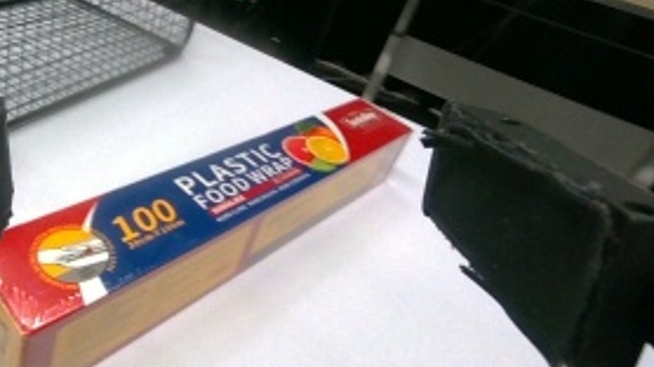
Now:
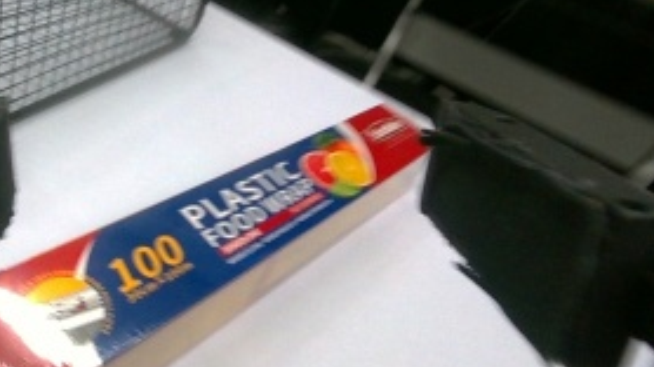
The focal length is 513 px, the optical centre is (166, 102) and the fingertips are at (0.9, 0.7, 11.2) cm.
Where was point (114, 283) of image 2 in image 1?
[116, 234]
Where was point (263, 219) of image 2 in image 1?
[248, 187]
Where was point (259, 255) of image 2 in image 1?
[244, 215]
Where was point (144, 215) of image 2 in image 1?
[142, 184]
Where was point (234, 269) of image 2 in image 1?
[222, 226]
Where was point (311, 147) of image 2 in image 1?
[291, 132]
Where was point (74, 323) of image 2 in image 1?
[82, 263]
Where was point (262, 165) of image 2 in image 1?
[247, 146]
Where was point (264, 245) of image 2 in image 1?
[248, 208]
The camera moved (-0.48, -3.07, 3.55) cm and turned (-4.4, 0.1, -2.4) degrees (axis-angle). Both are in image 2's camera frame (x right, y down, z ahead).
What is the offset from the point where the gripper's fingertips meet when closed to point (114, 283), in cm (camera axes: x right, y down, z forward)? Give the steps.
Same point in image 1: (116, 234)
Lens distortion: small
Without the rotation = (116, 234) rotated by (4.4, -0.1, 2.4) degrees = (111, 191)
Disparity in y = 191 - 283 = -92 px
Pixels from centre = 191 - 102 = 89 px
Depth = (focal length * move down - pixels from centre * move ahead) / disparity = (513 * (-3.07) - 89 * 3.55) / (-92) = (-1574.91 - 315.95) / (-92) = -1890.86 / (-92) = 20.6 cm
Right of the camera = (x - centre x) * depth / focal length = (114 - 166) * 20.6 / 513 = -2.1 cm
Down from the camera = (y - centre y) * depth / focal length = (283 - 102) * 20.6 / 513 = 7.3 cm
From the fingertips = (right, down, depth) - fingertips = (-2.1, 7.3, 20.6) - (0.9, 0.7, 11.2) = (-3.0, 6.6, 9.4) cm
Between the fingers? no
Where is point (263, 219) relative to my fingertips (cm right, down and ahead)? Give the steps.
Same point in image 1: (248, 187)
Lens distortion: small
Without the rotation = (248, 187) rotated by (4.4, -0.1, 2.4) degrees = (243, 150)
Disparity in y = 150 - 219 = -69 px
Pixels from centre = 150 - 102 = 48 px
Depth = (focal length * move down - pixels from centre * move ahead) / disparity = (513 * (-3.07) - 48 * 3.55) / (-69) = (-1574.91 - 170.4) / (-69) = -1745.31 / (-69) = 25.3 cm
Right of the camera = (x - centre x) * depth / focal length = (263 - 166) * 25.3 / 513 = 4.8 cm
Down from the camera = (y - centre y) * depth / focal length = (219 - 102) * 25.3 / 513 = 5.8 cm
From the fingertips = (right, down, depth) - fingertips = (4.8, 5.8, 25.3) - (0.9, 0.7, 11.2) = (3.9, 5.1, 14.1) cm
Between the fingers? no
